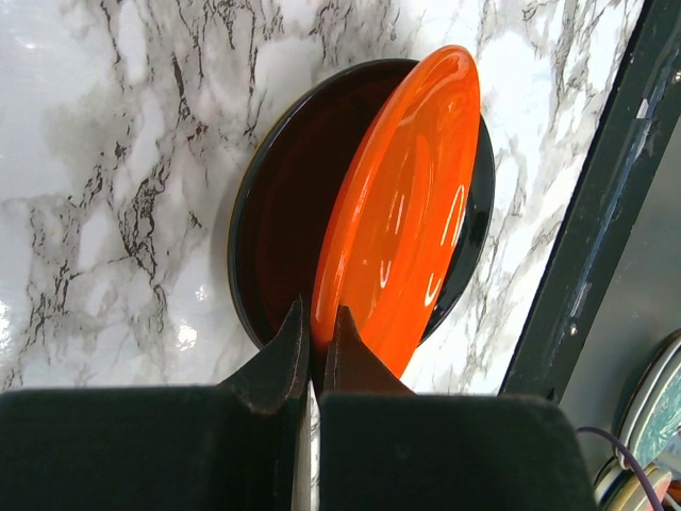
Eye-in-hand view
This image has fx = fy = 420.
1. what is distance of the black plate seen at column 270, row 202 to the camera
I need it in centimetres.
About 15.1 cm from the camera.
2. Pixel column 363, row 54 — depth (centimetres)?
About 18.3 cm.
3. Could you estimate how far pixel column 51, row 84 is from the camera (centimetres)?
It's 12.5 cm away.
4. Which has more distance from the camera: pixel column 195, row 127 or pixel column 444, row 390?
Pixel column 444, row 390 is further.
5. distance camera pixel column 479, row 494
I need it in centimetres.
2.9 cm.
